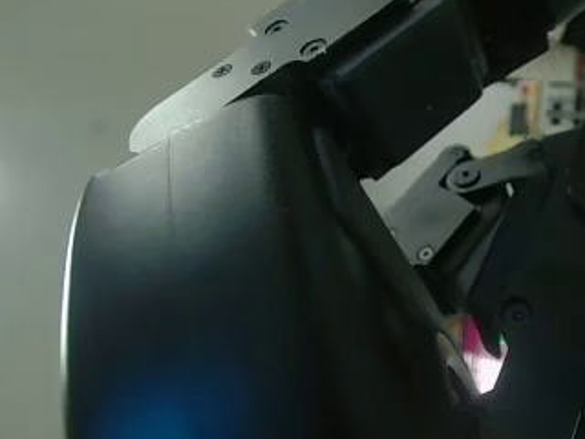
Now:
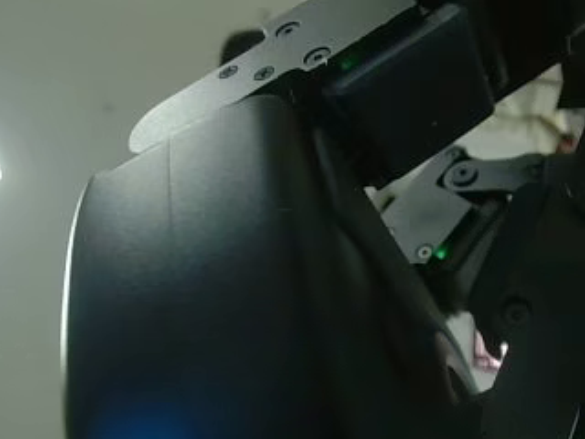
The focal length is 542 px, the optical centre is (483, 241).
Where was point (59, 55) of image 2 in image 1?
[54, 76]
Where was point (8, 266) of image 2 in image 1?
out of view
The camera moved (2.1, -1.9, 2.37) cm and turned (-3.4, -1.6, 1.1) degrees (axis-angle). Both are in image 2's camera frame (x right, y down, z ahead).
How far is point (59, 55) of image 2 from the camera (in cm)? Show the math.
In image 1: (54, 76)
Lens distortion: small
With the camera's turn undone = (54, 76) rotated by (3.4, 1.6, -1.1) degrees = (67, 52)
Parallax in x = 67 - 59 = 8 px, too small to triangulate
Depth ≈ 243.7 cm
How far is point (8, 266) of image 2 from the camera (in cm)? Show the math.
In image 1: out of view, so can't triangulate
Depth ≈ 238.6 cm
